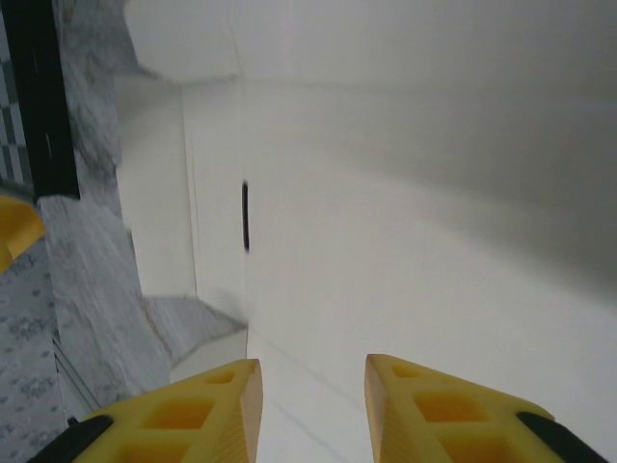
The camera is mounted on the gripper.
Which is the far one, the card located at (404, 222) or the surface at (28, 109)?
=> the surface at (28, 109)
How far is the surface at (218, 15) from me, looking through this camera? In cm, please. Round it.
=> 20 centimeters
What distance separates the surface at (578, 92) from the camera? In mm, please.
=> 103 millimeters
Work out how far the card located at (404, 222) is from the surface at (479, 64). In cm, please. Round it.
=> 6 centimeters
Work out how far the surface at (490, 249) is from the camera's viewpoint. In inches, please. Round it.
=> 5 inches
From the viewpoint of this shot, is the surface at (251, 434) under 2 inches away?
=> no
